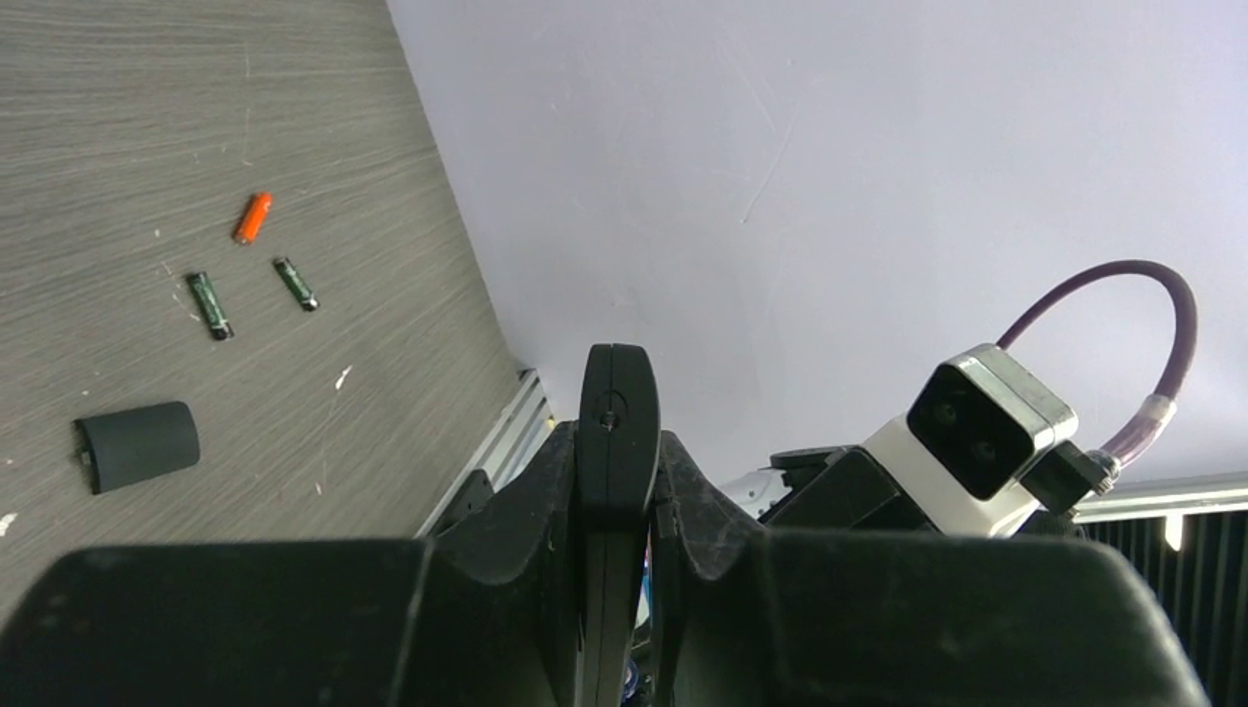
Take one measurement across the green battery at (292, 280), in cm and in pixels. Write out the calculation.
Physical span ≈ 4.5 cm
Opposite edges: (276, 258), (315, 310)
Span in pixels = √((315 - 276)² + (310 - 258)²) = 65 px
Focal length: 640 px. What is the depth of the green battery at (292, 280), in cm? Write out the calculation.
Distance from the camera = focal length · physical span / span in pixels = 640 · 4.5 / 65 = 44.3 cm
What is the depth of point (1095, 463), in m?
0.20
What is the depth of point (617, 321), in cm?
78.4
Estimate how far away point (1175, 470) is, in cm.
74.6
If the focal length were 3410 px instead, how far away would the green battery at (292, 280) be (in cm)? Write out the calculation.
Distance from the camera = focal length · physical span / span in pixels = 3410 · 4.5 / 65 = 236.1 cm
